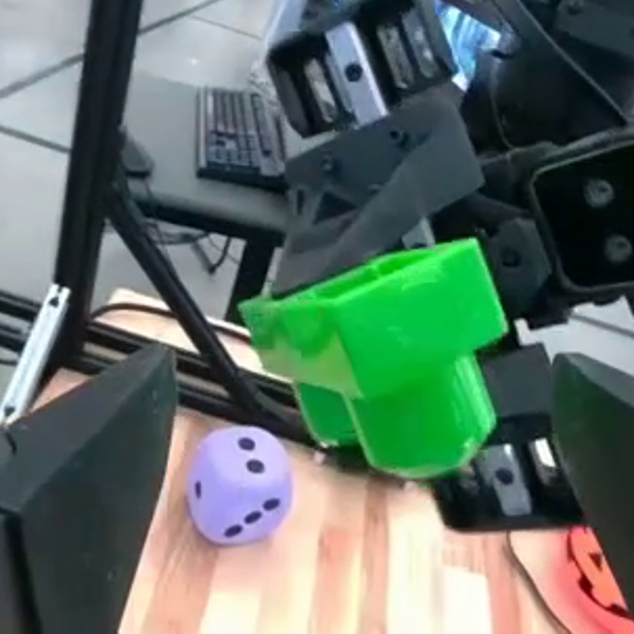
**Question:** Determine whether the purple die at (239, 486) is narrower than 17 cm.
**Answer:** Yes.

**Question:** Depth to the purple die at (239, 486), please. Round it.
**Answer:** Roughly 60 cm from the viewpoint.

